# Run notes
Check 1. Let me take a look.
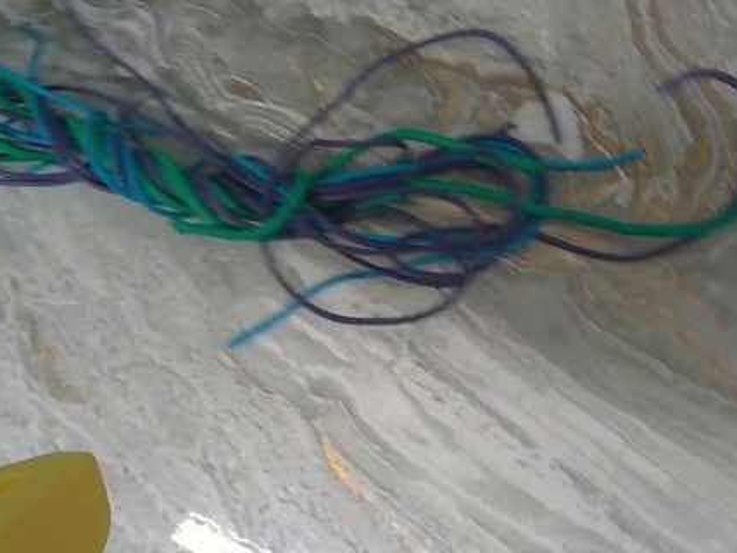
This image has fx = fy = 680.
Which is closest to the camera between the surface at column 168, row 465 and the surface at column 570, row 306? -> the surface at column 570, row 306
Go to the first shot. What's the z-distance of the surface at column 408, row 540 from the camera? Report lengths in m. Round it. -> 0.19 m
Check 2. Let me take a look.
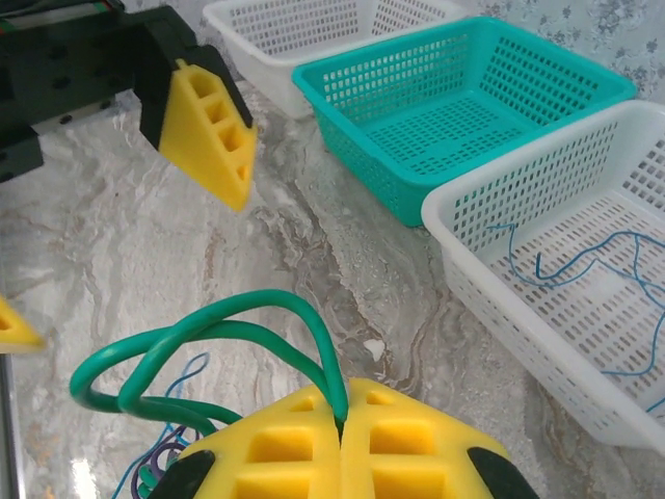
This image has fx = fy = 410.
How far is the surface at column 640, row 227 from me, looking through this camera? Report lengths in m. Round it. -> 0.47 m
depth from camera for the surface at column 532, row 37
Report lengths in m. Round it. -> 0.56 m
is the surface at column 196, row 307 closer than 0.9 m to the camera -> yes
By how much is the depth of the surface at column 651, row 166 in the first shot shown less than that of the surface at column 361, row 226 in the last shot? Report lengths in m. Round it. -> 0.30 m
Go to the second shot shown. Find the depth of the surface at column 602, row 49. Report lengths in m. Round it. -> 0.50 m
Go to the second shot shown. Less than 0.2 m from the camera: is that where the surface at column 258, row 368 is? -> no
